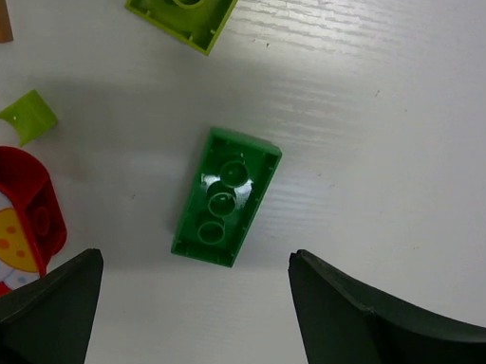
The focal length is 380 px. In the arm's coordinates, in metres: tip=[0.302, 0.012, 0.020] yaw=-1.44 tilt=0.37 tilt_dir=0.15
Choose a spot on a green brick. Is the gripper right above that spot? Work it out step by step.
Green brick: at (237, 165)
Spot straight below the gripper: (195, 215)
Error right in the image ≈ 0.019 m
Error up in the image ≈ 0.026 m
Image right, in the arm's axes = (cos(yaw), sin(yaw)) = (cos(-1.44), sin(-1.44)) = (0.130, -0.991)
Image up, in the arm's axes = (-sin(yaw), cos(yaw)) = (0.991, 0.130)
Move = error right × image right + error up × image up = 0.019 × (0.130, -0.991) + 0.026 × (0.991, 0.130) = (0.028, -0.015) m
Target = tip + move = (0.302, 0.012) + (0.028, -0.015) = (0.330, -0.003) m
Length of the move = √(0.028² + (-0.015)²) = 0.032 m
Lined up (within 0.02 m)? 0.032 ≥ 0.02, so no
